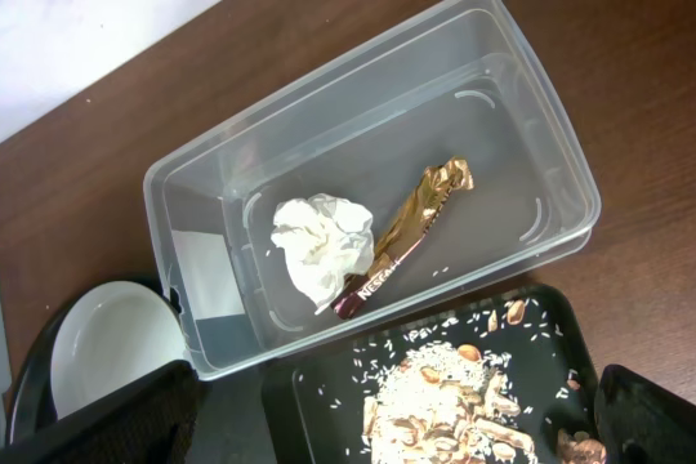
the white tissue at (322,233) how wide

84 millimeters

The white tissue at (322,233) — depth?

355 millimeters

